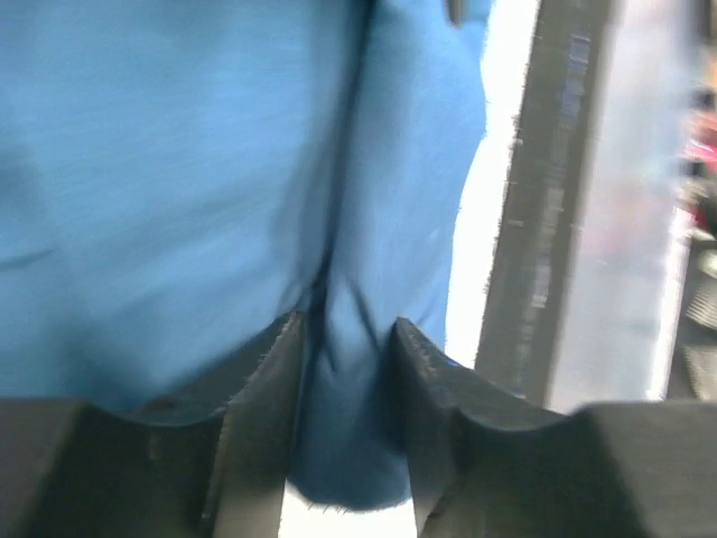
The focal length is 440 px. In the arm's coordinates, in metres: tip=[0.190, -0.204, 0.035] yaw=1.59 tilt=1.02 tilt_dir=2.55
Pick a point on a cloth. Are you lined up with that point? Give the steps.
Cloth: at (348, 370)
Where the gripper would land, going straight down: (345, 326)
Error right in the picture ≈ -0.011 m
Error up in the picture ≈ -0.010 m
Picture right, in the arm's axes = (cos(yaw), sin(yaw)) = (cos(1.59), sin(1.59)) = (-0.019, 1.000)
Picture up, in the arm's axes = (-sin(yaw), cos(yaw)) = (-1.000, -0.019)
Move = error right × picture right + error up × picture up = -0.011 × (-0.019, 1.000) + (-0.010) × (-1.000, -0.019) = (0.010, -0.011) m
New position = tip + move = (0.190, -0.204) + (0.010, -0.011) = (0.200, -0.215) m
Distance to move = √(0.010² + (-0.011)²) = 0.015 m
Lined up (within 0.02 m)? 0.015 < 0.02, so yes
